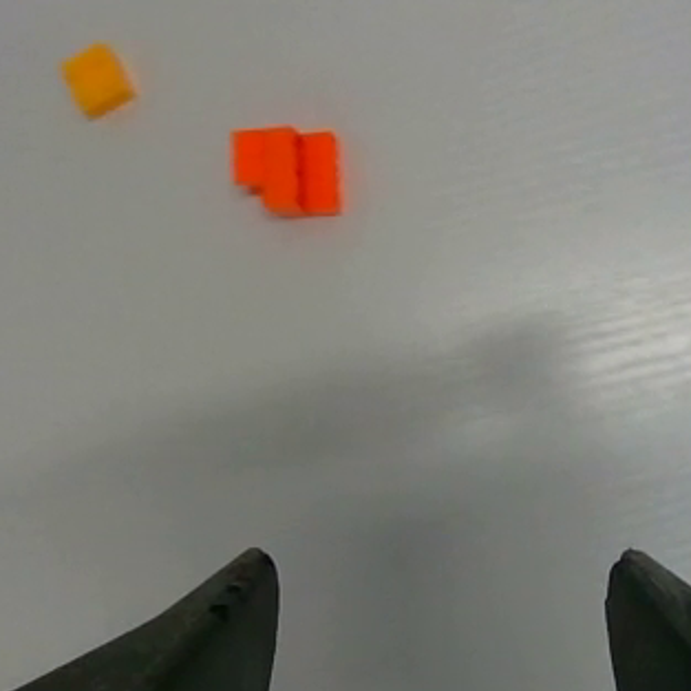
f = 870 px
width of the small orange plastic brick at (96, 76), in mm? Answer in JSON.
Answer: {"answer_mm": 18}
